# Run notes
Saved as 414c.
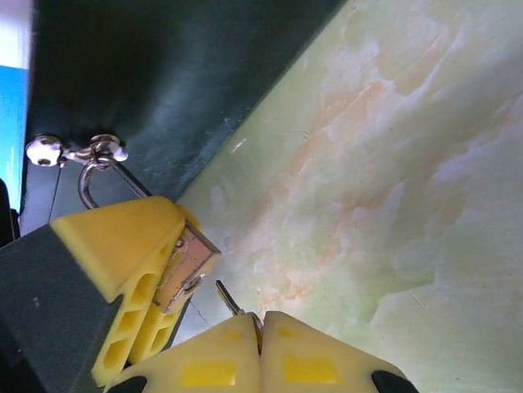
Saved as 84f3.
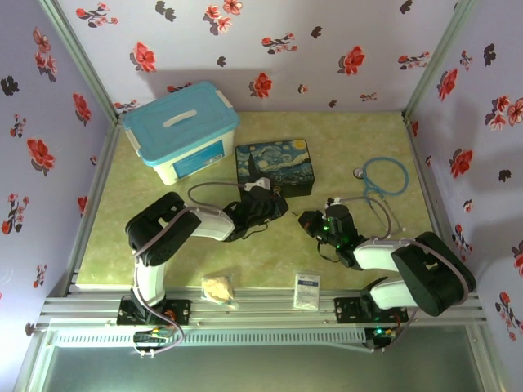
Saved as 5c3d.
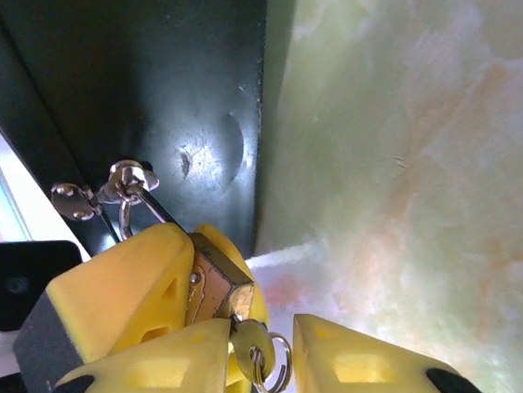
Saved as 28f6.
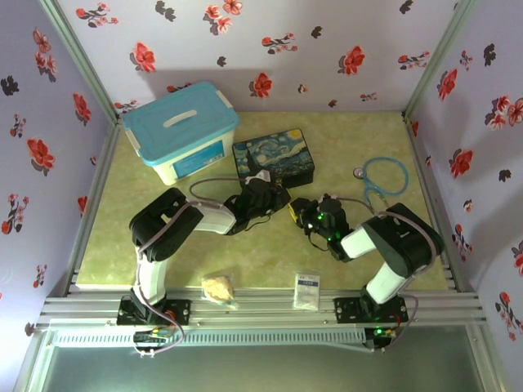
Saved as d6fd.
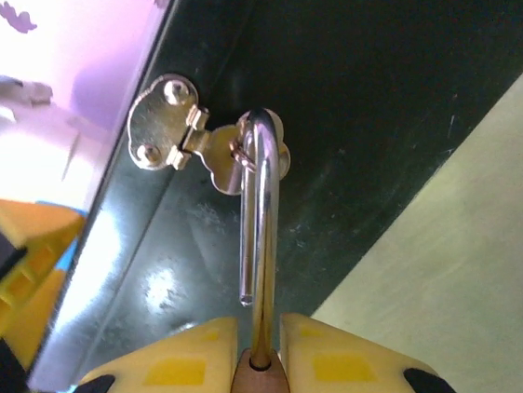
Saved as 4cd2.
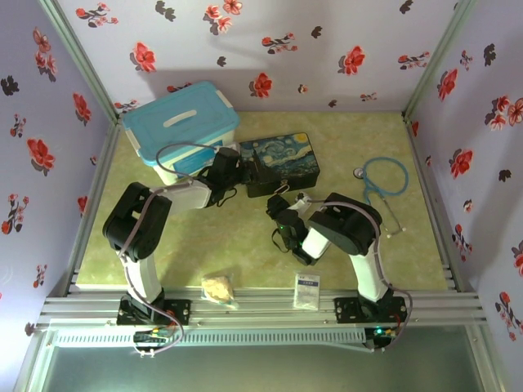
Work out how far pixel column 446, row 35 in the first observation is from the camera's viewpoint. Around 9.6cm.
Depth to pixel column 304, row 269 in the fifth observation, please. Roughly 12.3cm from the viewpoint.
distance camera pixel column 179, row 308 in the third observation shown 9.4cm, roughly.
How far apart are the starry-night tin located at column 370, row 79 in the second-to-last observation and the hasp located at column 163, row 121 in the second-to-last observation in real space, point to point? 5.0cm or so.
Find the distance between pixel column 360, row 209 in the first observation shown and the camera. It's about 11.8cm away.
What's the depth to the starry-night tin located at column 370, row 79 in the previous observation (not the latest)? 8.8cm.
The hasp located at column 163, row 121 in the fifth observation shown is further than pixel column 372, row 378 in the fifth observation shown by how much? The hasp located at column 163, row 121 in the fifth observation shown is farther by 2.0cm.
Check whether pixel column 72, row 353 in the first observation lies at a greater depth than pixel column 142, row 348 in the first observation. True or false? false
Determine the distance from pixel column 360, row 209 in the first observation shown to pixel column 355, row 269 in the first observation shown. ~2.0cm
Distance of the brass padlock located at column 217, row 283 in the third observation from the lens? It's about 9.2cm away.
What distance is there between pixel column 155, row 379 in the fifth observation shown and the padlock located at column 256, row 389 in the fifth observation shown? About 1.9cm apart.
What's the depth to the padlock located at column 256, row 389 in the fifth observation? It's about 6.9cm away.
